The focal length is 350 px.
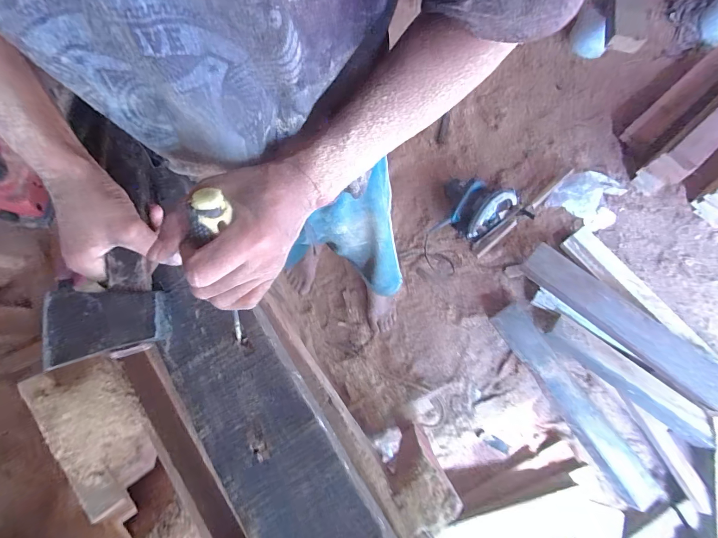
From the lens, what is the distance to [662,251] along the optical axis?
1117 mm

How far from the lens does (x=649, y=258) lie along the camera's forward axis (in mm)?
1130

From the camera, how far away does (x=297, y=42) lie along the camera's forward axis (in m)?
0.214

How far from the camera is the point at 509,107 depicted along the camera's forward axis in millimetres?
1357

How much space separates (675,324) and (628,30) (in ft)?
3.205

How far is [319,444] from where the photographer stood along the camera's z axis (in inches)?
13.59

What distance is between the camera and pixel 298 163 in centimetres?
28.8

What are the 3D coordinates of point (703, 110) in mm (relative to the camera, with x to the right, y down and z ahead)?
(1151, -528, 1153)

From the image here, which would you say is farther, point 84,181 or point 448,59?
point 84,181

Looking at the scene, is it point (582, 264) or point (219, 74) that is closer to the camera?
point (219, 74)

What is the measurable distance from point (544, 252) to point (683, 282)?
44.9cm

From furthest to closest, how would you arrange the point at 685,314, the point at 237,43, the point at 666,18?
the point at 666,18 > the point at 685,314 > the point at 237,43

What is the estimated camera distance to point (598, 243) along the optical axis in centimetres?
112.6

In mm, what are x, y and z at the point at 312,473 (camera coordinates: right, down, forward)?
(-45, 201, 339)

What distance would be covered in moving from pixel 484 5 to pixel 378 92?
95 mm

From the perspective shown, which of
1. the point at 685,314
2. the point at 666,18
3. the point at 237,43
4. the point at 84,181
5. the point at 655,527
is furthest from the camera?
the point at 666,18

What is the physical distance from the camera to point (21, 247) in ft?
3.587

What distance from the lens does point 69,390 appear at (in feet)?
1.421

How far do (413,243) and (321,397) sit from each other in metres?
0.901

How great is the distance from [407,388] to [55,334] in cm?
89.4

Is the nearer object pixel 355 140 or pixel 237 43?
pixel 237 43

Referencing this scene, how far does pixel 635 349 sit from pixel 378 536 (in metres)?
0.956

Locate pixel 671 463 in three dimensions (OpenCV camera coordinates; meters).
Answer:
(0.799, 0.496, 0.881)
